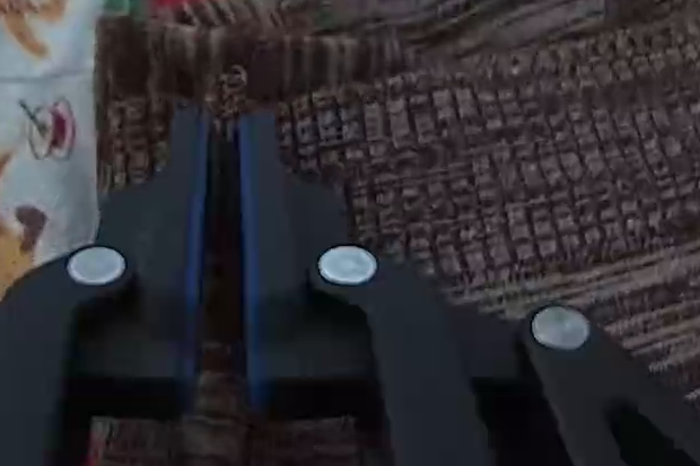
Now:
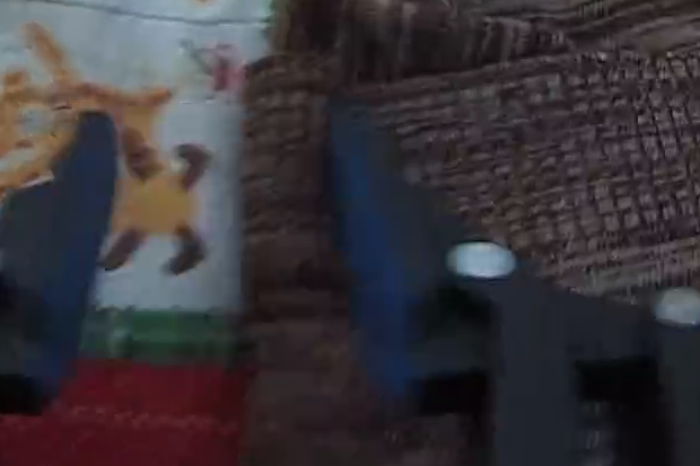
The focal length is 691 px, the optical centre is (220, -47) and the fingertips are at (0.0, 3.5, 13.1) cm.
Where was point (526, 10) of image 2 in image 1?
[366, 21]
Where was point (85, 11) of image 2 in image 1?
out of view
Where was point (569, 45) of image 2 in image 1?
[409, 55]
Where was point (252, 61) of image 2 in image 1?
[84, 113]
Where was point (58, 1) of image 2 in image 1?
out of view
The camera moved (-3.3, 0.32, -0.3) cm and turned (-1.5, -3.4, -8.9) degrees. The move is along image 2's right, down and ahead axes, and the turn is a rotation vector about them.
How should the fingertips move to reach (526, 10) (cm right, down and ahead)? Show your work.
Same point in image 1: (366, 21)
Lens distortion: too large to triangulate
Depth by eye ≈ 15.0 cm
Right of the camera ≈ 7.2 cm
Down from the camera ≈ 1.3 cm
Offset = (right, down, depth) - fingertips = (7.2, 1.3, 15.0) - (0.0, 3.5, 13.1) = (7.2, -2.2, 1.9) cm
Would the fingertips close on that exact spot? no
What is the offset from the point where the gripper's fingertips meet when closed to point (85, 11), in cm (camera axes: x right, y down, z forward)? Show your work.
Same point in image 1: out of view, so can't triangulate
Depth by eye ≈ 16.2 cm
Right of the camera = (x - centre x) * depth / focal length = (85 - 220) * 16.2 / 691 = -3.2 cm
Down from the camera = (y - centre y) * depth / focal length = (11 - (-47)) * 16.2 / 691 = 1.4 cm
Offset = (right, down, depth) - fingertips = (-3.2, 1.4, 16.2) - (0.0, 3.5, 13.1) = (-3.2, -2.1, 3.1) cm
Would the fingertips close on that exact spot? no
